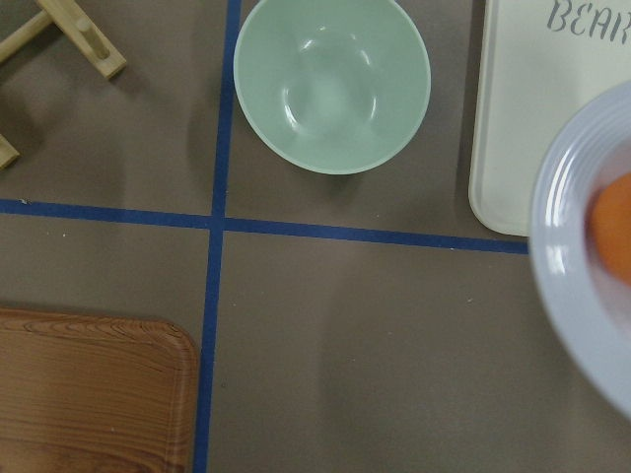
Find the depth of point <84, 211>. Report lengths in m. 0.337 m.
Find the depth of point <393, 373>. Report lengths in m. 0.371 m.
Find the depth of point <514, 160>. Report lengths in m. 0.385 m.
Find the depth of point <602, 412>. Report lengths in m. 0.394 m.
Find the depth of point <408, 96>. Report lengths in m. 0.325 m.
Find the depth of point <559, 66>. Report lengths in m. 0.392 m.
